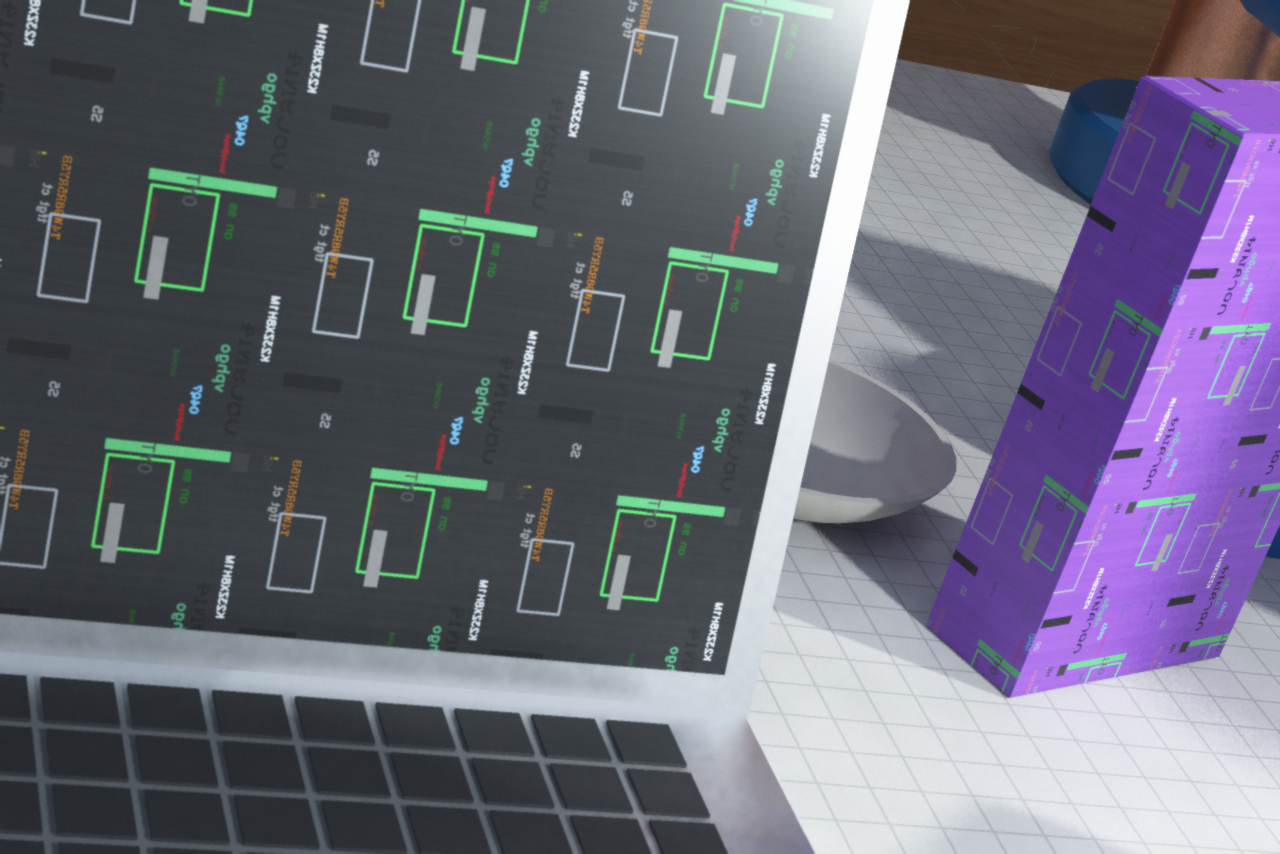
| viewer distance to the spot at (842, 334) | 0.88 m |
| range the spot at (1135, 506) to the box @ (1139, 413) | 0.03 m |
| the box @ (1139, 413) range from camera | 0.64 m |
| the spot at (149, 831) depth value | 0.50 m |
| sensor-to-spot at (241, 161) distance | 0.53 m |
| depth at the spot at (1103, 424) | 0.64 m |
